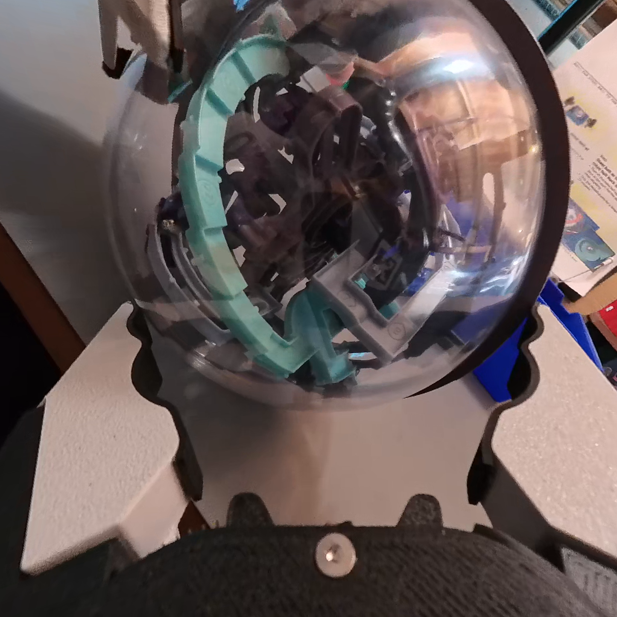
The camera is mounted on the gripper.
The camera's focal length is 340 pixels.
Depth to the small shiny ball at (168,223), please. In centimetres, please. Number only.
10

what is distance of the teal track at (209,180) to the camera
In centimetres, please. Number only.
9

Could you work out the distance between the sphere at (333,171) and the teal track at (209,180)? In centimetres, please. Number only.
3

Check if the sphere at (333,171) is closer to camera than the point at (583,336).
yes

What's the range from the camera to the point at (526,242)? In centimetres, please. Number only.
10

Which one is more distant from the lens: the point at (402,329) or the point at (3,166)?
point at (3,166)

